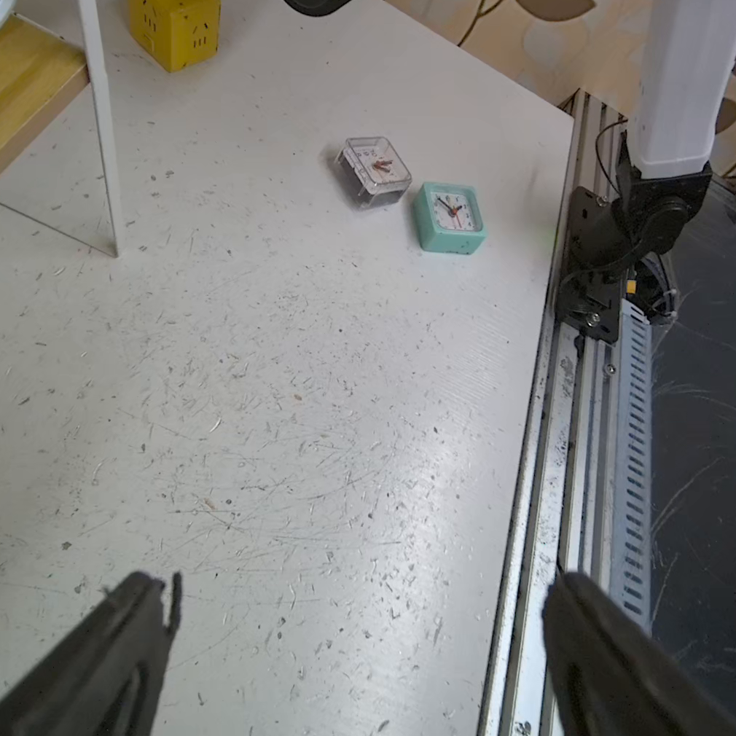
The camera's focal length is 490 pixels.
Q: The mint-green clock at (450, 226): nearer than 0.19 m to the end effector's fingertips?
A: no
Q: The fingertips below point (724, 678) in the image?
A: no
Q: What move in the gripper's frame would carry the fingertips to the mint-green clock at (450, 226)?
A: 0.089 m to the right, 0.046 m down, 0.390 m forward
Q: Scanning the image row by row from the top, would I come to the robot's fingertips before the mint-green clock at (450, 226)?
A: no
